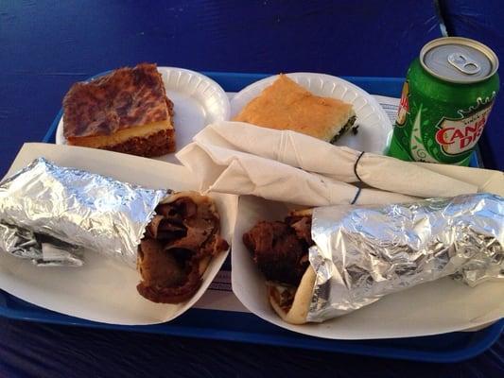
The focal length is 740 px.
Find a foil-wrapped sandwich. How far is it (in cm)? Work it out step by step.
Location: (373, 251)
Edge pixels: (262, 270), (502, 231)
Span in pixels = √((502 - 262)² + (270 - 231)²) = 243 px
Actual span ≈ 16.3 cm
Distance from the camera = focal length × actual span / span in pixels = 740 × 16.3 / 243 = 49.6 cm
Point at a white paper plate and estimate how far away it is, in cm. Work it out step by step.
Location: (186, 105)
Edge pixels: (56, 141), (226, 95)
Span in pixels = √((226 - 56)² + (141 - 95)²) = 176 px
Actual span ≈ 16.3 cm
Distance from the camera = focal length × actual span / span in pixels = 740 × 16.3 / 176 = 68.5 cm
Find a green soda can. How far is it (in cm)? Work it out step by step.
Location: (445, 102)
Edge pixels: (418, 161), (474, 41)
Span in pixels = √((474 - 418)² + (161 - 41)²) = 132 px
Actual span ≈ 9.4 cm
Distance from the camera = focal length × actual span / span in pixels = 740 × 9.4 / 132 = 52.7 cm
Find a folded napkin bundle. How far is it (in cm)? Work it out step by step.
Location: (310, 170)
Edge pixels: (180, 153), (500, 173)
Span in pixels = √((500 - 180)² + (173 - 153)²) = 321 px
Actual span ≈ 23.7 cm
Distance from the camera = focal length × actual span / span in pixels = 740 × 23.7 / 321 = 54.6 cm
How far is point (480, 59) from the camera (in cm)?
53.0
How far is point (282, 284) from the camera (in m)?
0.521
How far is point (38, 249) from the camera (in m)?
0.556
